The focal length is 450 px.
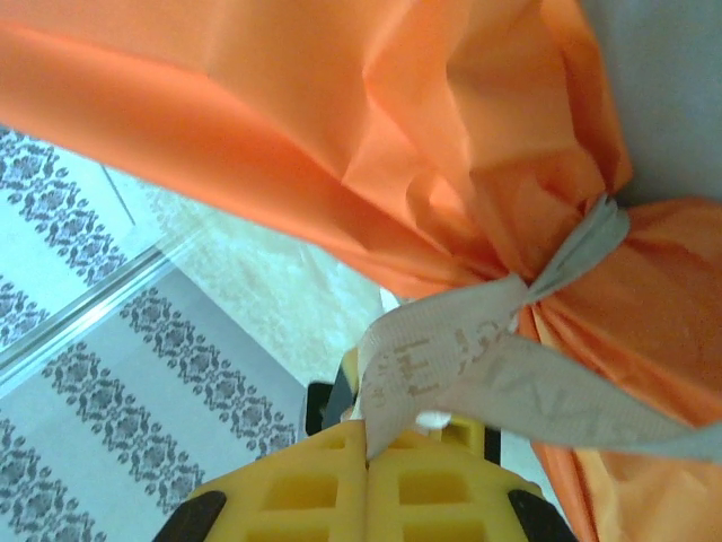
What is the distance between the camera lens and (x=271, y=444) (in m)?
0.67

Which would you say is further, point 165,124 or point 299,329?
point 299,329

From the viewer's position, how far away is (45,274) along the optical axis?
609mm

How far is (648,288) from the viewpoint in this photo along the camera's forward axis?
0.10 m

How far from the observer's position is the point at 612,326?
102 mm

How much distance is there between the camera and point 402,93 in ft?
0.29

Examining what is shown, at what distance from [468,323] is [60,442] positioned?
0.74m

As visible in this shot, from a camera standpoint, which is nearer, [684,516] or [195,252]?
[684,516]

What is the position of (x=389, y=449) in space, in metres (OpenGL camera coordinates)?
(0.005, -0.030, -0.077)

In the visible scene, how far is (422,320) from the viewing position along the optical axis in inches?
3.60

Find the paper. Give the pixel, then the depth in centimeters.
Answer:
(340,125), 10.1 centimeters

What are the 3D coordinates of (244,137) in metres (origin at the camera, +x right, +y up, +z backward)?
(-0.032, 0.037, -0.120)

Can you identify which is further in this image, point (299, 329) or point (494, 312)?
point (299, 329)

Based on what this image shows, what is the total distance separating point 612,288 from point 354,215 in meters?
0.07

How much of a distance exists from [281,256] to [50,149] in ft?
1.16

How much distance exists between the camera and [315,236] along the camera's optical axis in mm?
122

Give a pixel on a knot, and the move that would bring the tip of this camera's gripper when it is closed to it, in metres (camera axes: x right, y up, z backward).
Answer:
(534, 293), offset (0.041, 0.031, -0.014)

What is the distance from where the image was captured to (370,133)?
10.1 cm

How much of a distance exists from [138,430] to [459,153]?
70.9 centimetres
